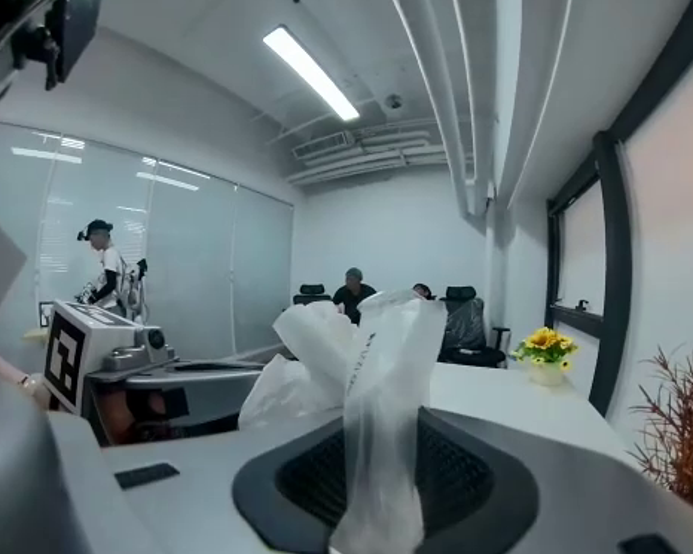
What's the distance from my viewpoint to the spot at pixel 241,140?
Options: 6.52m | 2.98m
2.98m
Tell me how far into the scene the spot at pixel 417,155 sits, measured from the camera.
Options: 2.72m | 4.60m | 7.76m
2.72m
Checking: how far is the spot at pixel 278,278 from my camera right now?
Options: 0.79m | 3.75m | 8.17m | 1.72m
3.75m
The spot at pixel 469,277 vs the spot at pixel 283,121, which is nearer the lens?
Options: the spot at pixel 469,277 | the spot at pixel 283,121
the spot at pixel 469,277
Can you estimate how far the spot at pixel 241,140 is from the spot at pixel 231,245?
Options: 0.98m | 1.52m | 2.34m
1.52m
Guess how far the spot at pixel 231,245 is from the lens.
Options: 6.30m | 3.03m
3.03m
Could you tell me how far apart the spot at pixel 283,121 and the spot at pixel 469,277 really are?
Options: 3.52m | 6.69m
3.52m
